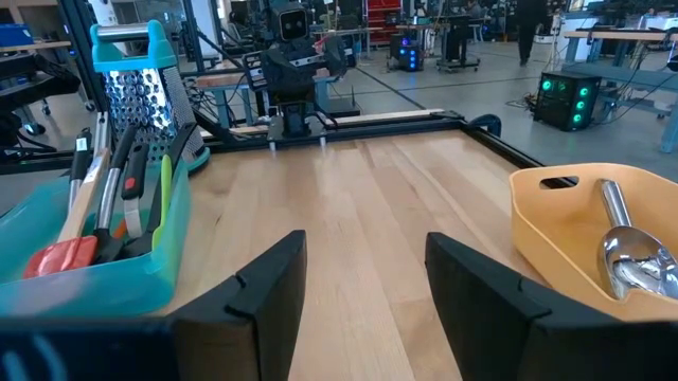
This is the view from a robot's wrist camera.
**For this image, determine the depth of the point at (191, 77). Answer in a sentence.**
It's 198.1 cm away.

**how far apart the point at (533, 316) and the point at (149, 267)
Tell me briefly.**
Looks like 32.0 cm.

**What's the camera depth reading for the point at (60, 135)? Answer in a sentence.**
I'd say 393.0 cm.

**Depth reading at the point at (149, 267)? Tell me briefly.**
About 30.4 cm.

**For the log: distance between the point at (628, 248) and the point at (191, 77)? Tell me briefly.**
About 213.0 cm.

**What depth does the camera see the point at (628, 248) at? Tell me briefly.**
Looks like 29.6 cm.

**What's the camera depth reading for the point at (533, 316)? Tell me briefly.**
5.9 cm or so.

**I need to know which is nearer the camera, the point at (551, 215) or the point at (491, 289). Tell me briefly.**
Should be the point at (491, 289).

